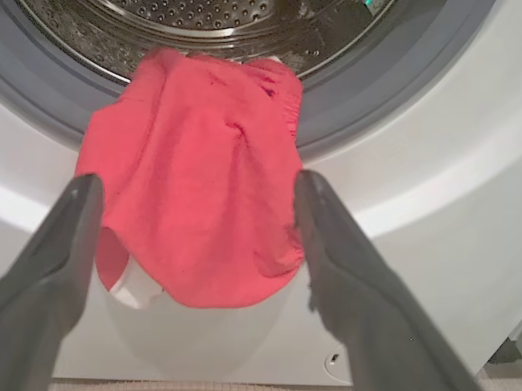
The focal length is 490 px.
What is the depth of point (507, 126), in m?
0.320
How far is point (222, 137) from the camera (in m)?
0.326
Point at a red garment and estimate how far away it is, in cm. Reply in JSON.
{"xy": [190, 153], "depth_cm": 32.4}
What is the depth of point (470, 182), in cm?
33.8
